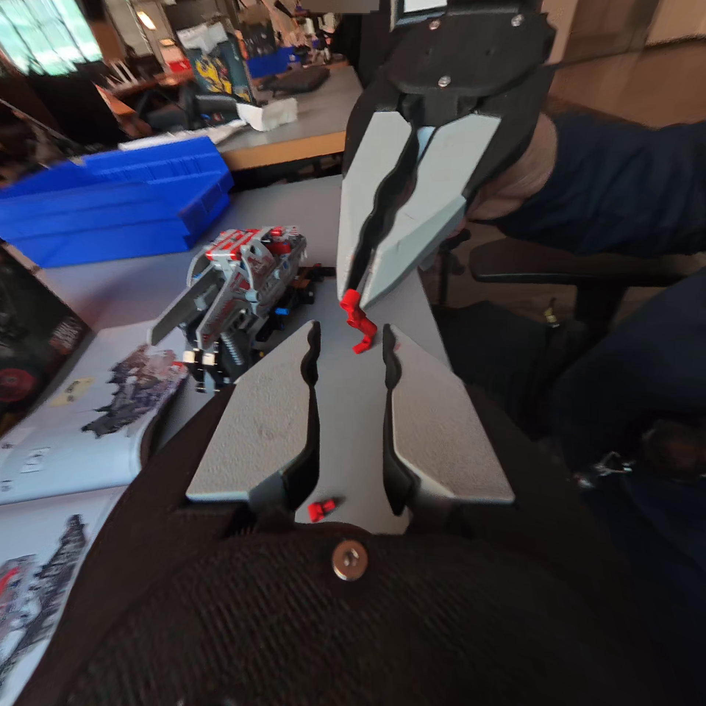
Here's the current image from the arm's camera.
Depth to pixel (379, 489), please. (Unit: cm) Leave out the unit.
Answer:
17.7
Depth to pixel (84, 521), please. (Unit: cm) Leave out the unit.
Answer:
17.4
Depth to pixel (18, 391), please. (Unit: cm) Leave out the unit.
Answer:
25.9
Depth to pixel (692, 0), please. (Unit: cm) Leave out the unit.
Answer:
325.0
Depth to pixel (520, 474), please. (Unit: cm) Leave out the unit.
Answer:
6.8
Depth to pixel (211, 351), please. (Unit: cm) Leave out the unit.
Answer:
20.1
